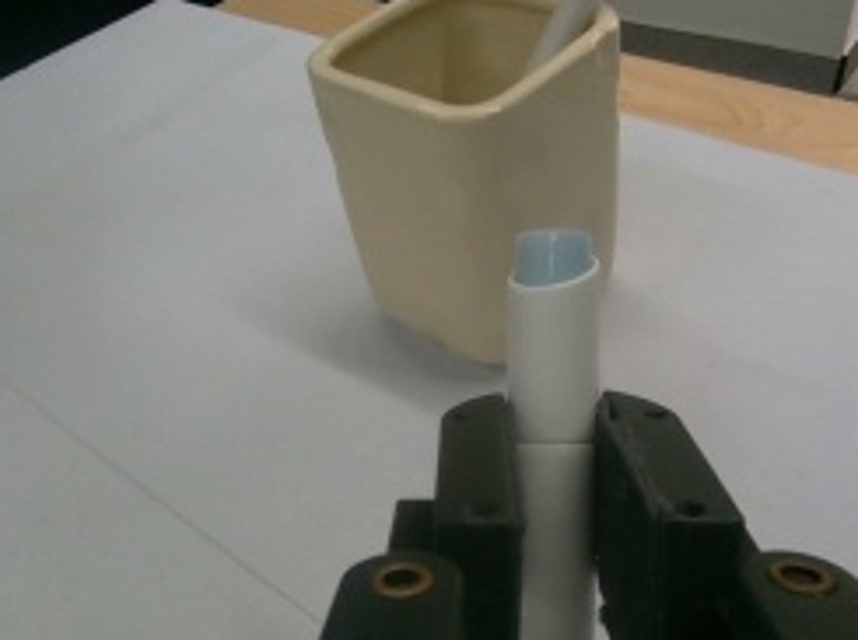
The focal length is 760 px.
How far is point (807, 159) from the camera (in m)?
0.394
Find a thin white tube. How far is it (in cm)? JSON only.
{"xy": [555, 281], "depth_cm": 9.3}
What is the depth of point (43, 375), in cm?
31.7
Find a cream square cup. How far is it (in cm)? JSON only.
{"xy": [474, 145], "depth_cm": 21.2}
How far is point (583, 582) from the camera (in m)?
0.094
